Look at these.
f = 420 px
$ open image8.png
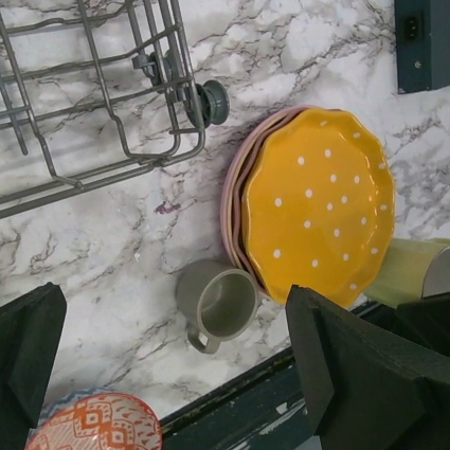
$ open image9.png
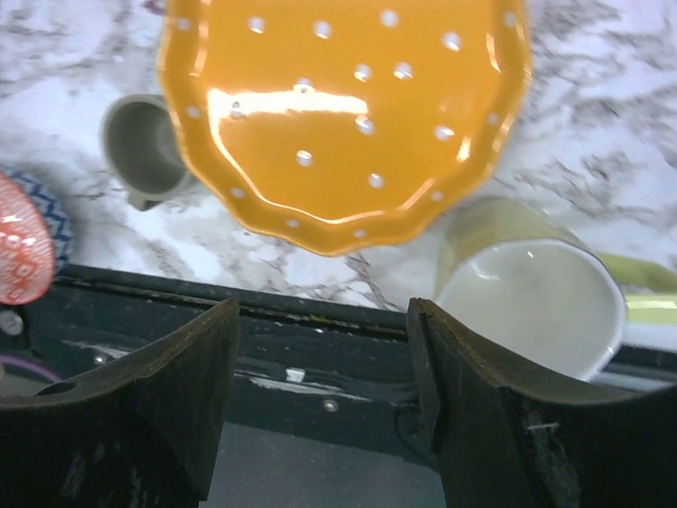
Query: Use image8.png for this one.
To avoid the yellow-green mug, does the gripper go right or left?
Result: left
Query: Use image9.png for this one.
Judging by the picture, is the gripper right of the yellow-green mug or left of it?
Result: left
